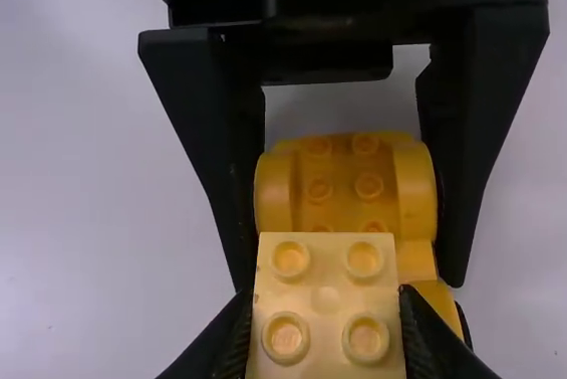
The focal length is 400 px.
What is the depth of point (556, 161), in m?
0.15
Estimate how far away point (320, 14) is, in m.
0.10
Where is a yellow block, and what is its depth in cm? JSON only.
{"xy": [326, 326], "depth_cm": 8.2}
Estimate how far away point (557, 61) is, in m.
0.18
